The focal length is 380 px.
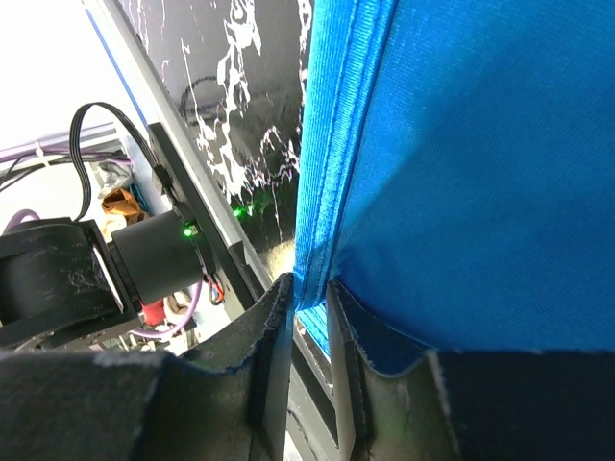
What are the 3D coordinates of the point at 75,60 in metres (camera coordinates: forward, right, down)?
(0.465, -0.295, -0.219)

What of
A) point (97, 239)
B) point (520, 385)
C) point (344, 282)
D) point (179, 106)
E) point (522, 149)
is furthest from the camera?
point (97, 239)

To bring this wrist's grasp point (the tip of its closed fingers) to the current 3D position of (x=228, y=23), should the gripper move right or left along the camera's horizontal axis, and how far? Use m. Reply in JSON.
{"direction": "left", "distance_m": 0.030}

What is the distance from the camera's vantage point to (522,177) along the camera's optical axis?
67 mm

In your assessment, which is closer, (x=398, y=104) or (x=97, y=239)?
(x=398, y=104)

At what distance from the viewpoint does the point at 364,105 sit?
9.2 centimetres

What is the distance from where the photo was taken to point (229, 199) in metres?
0.232

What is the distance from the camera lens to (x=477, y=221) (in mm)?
79

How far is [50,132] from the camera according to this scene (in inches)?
21.31

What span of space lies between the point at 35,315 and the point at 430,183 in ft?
0.772

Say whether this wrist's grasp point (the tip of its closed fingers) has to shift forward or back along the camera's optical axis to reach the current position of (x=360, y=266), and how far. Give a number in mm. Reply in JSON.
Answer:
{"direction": "back", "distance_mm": 24}

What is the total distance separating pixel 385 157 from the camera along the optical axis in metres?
0.094

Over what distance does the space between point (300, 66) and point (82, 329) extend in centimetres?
21.9

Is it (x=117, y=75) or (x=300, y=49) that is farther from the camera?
(x=117, y=75)

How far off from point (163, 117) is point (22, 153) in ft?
1.231

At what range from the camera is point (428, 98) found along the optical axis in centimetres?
7.7

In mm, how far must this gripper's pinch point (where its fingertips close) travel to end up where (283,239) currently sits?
39

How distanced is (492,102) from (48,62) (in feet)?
1.812

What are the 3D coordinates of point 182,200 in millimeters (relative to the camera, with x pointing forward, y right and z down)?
(300, -103, -28)

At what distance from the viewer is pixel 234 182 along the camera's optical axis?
0.688 ft

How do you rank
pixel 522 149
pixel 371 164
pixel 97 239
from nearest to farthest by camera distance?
1. pixel 522 149
2. pixel 371 164
3. pixel 97 239

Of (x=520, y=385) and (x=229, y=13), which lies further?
(x=229, y=13)

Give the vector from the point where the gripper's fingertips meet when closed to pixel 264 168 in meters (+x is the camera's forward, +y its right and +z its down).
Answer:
(0.019, -0.019, -0.049)

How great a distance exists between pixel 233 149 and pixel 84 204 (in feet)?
0.501

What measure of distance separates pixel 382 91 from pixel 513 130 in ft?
0.105

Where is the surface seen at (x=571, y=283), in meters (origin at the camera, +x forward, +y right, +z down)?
(0.067, 0.047, 0.009)

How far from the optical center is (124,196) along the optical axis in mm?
619
